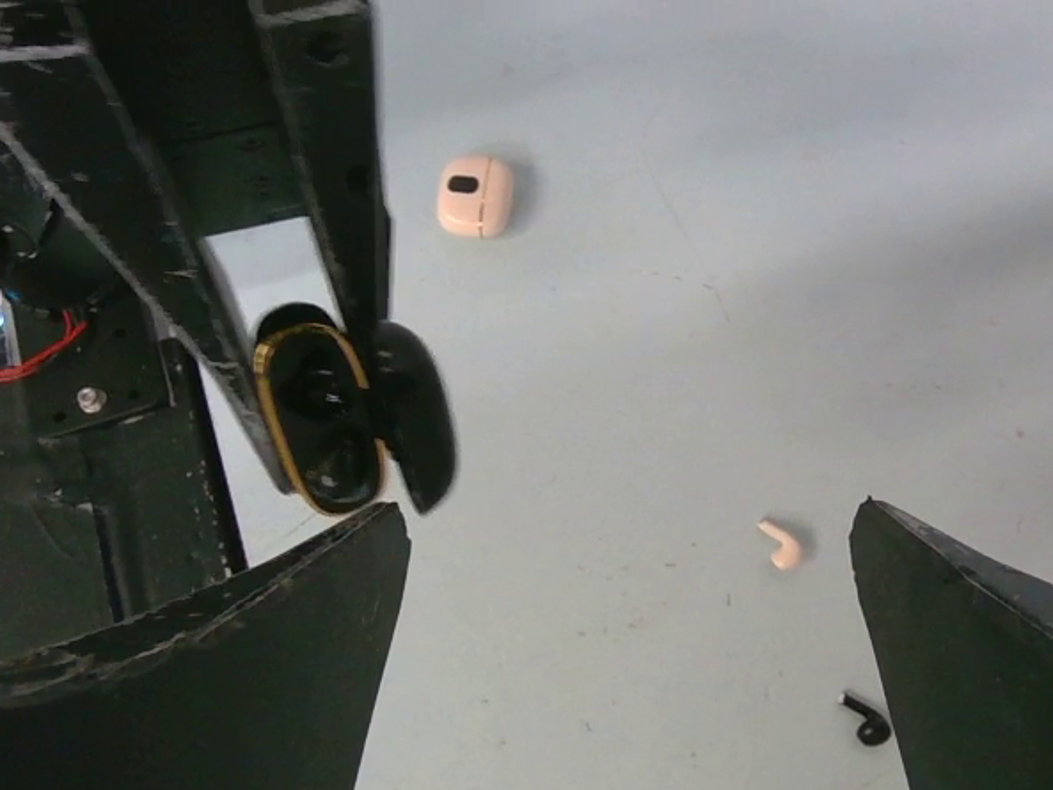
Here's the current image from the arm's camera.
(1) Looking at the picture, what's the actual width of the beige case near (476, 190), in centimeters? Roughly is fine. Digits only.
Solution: 4
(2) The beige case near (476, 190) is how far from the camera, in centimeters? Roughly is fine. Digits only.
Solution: 47
